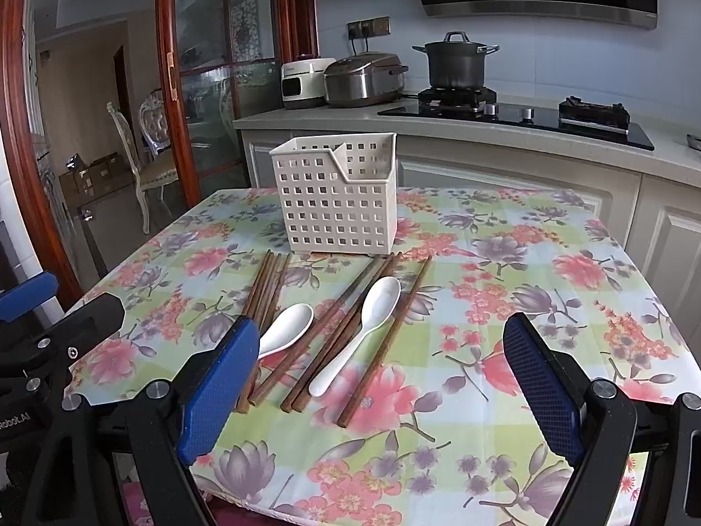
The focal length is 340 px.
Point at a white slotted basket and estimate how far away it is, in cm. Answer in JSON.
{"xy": [335, 183], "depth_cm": 40.8}
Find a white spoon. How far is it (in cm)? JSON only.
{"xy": [381, 300], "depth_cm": 35.0}
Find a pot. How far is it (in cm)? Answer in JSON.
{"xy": [455, 61], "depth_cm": 95.8}
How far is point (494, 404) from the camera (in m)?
0.24
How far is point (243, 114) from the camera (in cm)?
160.0
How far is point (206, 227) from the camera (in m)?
0.58
